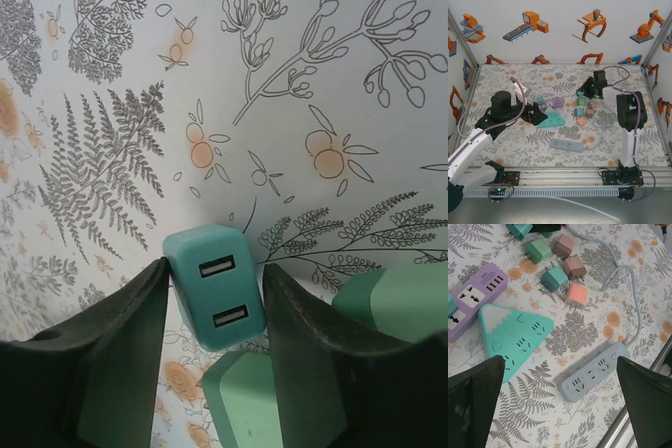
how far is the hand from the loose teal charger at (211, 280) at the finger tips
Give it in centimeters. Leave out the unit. 1.6
